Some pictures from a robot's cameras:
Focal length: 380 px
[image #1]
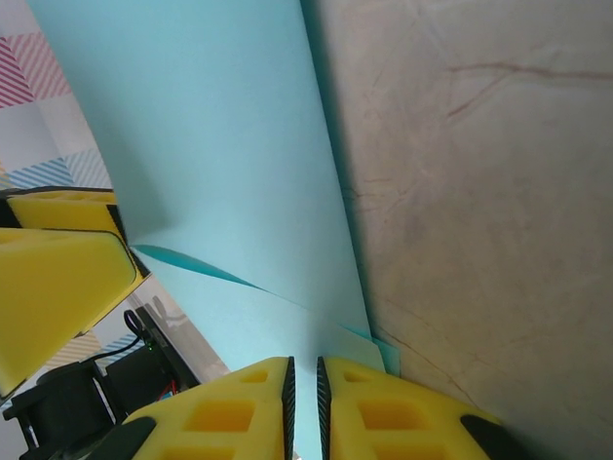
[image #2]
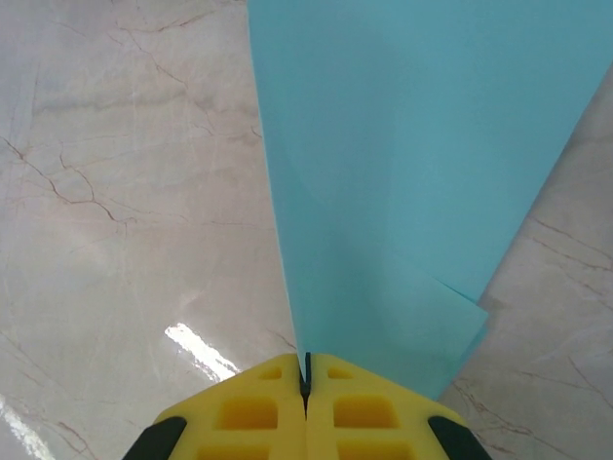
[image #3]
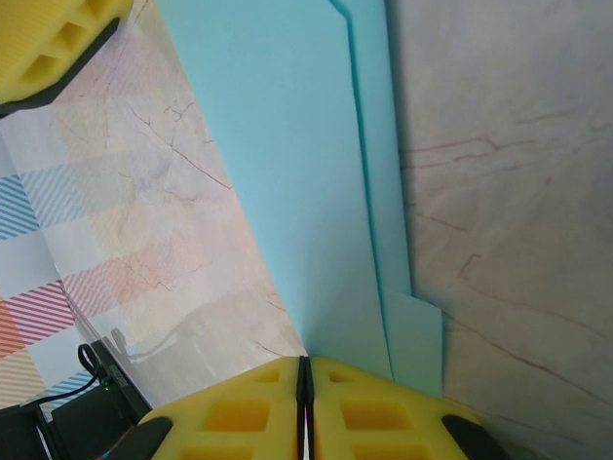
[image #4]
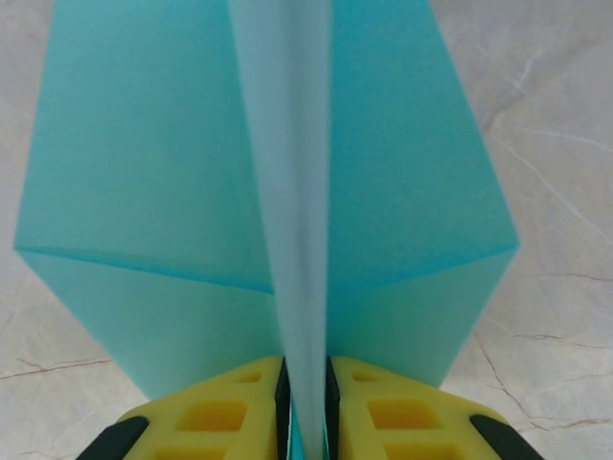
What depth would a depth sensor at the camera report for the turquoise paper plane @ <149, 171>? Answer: 88 millimeters
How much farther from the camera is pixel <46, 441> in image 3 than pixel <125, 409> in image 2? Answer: 225 millimeters
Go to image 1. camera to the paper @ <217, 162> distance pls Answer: 84 millimeters
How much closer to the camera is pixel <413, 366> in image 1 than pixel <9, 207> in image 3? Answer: 468 millimeters
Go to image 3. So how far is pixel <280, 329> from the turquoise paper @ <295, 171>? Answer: 50 millimeters
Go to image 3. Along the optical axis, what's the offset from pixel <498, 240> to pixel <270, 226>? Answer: 35 millimeters
